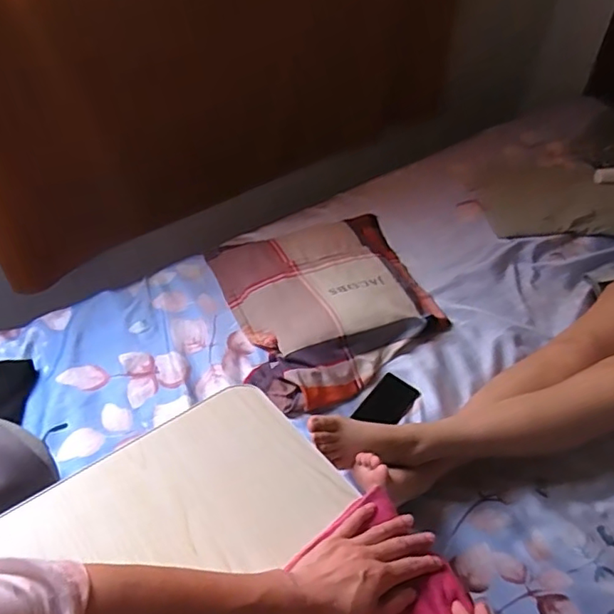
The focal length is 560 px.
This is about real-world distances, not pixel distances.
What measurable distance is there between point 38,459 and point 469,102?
1820 mm

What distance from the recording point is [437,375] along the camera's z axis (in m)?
1.084

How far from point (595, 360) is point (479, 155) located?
73.5 centimetres

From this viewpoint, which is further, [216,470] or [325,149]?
[325,149]

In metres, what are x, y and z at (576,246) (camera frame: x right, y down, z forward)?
(0.632, -0.139, 1.314)

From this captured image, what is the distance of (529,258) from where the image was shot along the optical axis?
129.0 centimetres

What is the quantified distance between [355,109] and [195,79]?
1.890ft

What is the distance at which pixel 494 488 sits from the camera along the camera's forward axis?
92.6 cm

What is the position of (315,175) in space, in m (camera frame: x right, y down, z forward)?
(0.026, -0.392, 1.715)

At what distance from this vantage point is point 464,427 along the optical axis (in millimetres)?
886

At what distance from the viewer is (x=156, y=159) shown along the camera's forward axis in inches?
67.55

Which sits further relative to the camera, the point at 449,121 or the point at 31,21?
the point at 449,121

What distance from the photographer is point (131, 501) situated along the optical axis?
61.3 cm

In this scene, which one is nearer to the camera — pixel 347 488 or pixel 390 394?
pixel 347 488

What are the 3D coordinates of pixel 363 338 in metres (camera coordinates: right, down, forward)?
(0.111, 0.063, 1.082)

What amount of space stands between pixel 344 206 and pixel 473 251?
0.334 m

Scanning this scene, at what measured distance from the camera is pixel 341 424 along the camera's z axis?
0.825 metres

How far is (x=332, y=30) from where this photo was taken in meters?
1.579

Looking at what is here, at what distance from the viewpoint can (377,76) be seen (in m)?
1.800

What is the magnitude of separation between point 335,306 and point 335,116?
3.246 feet

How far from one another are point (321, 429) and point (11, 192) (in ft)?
4.228

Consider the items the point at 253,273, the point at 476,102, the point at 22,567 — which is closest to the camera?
the point at 22,567

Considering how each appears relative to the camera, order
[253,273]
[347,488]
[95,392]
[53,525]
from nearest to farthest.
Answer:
1. [53,525]
2. [347,488]
3. [95,392]
4. [253,273]
